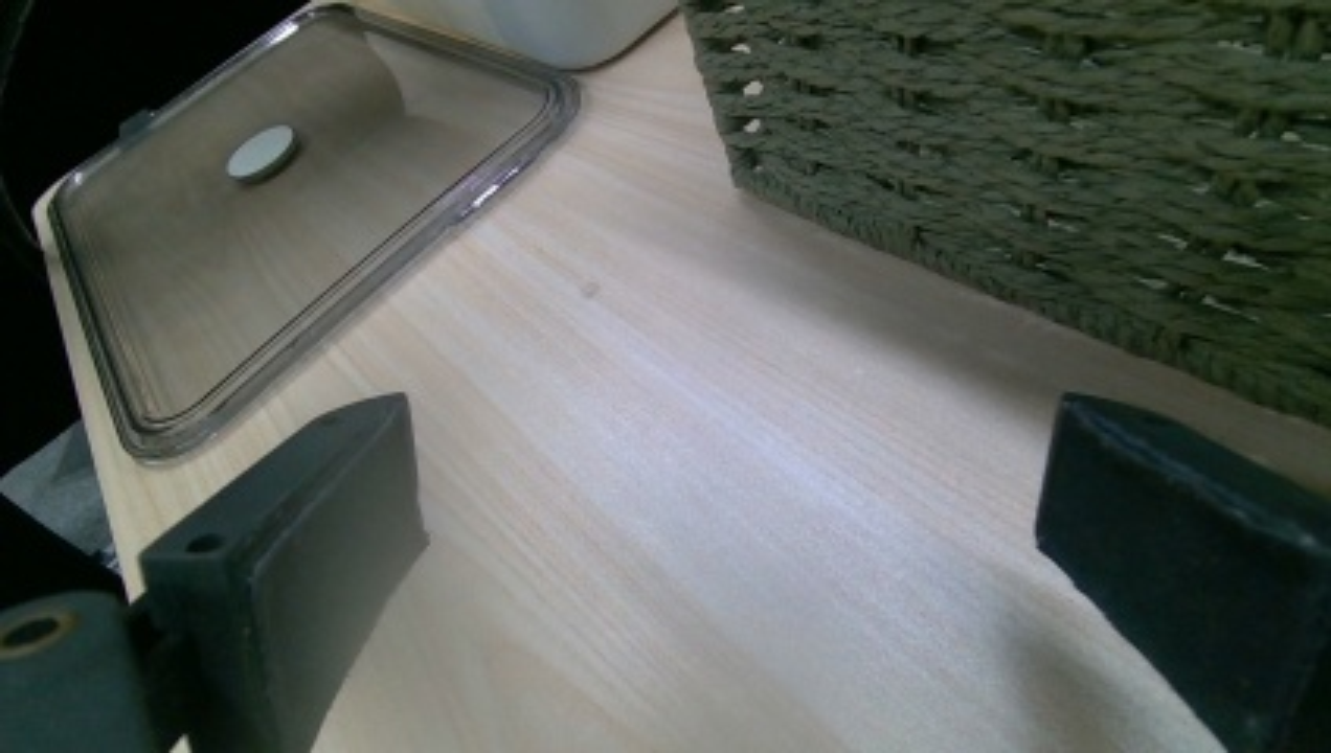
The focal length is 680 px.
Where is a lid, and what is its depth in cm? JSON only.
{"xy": [252, 211], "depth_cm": 30.0}
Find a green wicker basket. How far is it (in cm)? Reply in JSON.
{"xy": [1065, 149], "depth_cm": 11.4}
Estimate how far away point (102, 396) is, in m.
0.25
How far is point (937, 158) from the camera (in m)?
0.14
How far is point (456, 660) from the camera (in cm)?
14.5
